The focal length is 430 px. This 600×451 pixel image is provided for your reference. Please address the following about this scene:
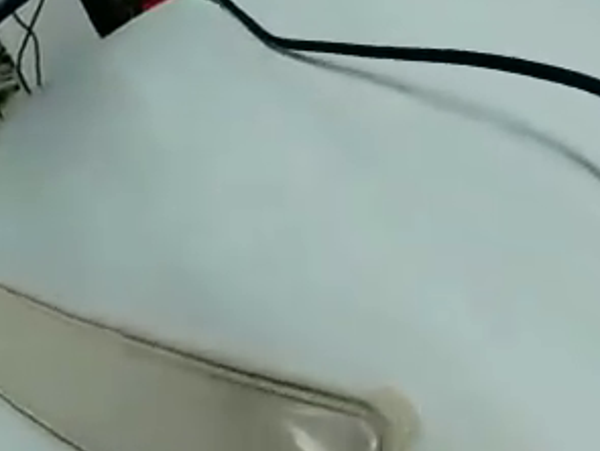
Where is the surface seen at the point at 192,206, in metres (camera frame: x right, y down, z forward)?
(-0.049, -0.010, 0.193)

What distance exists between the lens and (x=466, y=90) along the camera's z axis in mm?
199

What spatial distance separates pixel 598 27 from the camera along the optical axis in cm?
22.3

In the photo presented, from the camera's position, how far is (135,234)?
19.2 centimetres

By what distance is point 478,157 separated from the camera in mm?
171

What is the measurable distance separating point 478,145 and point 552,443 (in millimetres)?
127

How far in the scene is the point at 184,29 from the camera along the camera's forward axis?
321 millimetres

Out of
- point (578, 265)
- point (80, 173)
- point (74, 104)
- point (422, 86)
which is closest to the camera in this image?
point (578, 265)

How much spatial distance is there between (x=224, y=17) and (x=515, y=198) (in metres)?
0.269

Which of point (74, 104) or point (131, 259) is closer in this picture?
point (131, 259)

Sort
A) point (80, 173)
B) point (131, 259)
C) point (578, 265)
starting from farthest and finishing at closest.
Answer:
point (80, 173) > point (131, 259) > point (578, 265)

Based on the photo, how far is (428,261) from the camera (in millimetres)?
148

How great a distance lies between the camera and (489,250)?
5.68 inches

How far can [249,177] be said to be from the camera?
0.194m

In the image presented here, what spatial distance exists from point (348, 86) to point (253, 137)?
0.057 m

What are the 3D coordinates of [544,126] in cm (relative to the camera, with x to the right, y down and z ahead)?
(11.1, -5.1, 17.4)

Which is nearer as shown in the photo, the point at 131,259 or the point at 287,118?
the point at 131,259

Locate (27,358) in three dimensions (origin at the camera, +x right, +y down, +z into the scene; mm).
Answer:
(-135, 56, 169)

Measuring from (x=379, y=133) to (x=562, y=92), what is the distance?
0.335 ft

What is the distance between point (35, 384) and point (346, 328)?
14.5 centimetres

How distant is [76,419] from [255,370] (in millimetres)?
83

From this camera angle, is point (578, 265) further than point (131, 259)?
No

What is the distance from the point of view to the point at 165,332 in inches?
6.19
